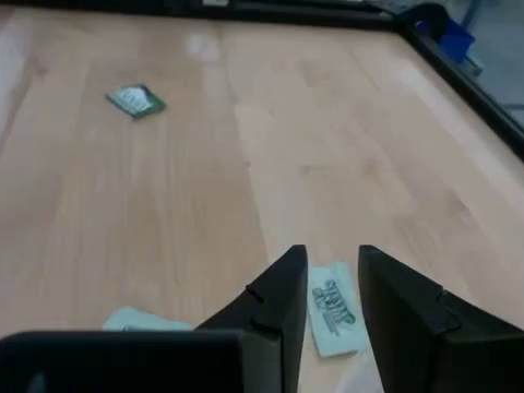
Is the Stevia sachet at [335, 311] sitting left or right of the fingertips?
right

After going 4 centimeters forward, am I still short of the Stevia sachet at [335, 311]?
Yes

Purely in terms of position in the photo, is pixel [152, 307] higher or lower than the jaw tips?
Lower

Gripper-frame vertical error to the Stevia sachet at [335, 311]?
Down: 9.3 centimeters

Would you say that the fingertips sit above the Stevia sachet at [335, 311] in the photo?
Yes

